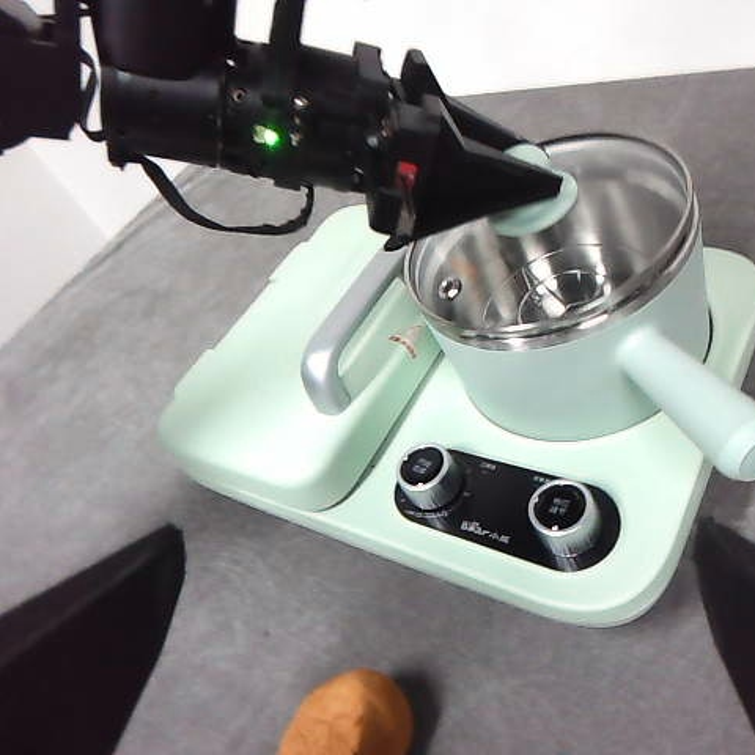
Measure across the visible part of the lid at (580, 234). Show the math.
Actual span ≈ 15.1 cm
Edge pixels: (450, 334), (679, 160)
Span in pixels = √((679 - 450)² + (334 - 160)²) = 288 px
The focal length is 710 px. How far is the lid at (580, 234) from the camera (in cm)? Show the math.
Distance from the camera = focal length · actual span / span in pixels = 710 · 15.1 / 288 = 37.2 cm
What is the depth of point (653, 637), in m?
0.368
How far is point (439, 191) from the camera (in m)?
0.334
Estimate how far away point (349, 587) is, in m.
0.455
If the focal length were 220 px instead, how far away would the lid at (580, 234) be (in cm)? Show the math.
Distance from the camera = focal length · actual span / span in pixels = 220 · 15.1 / 288 = 11.5 cm
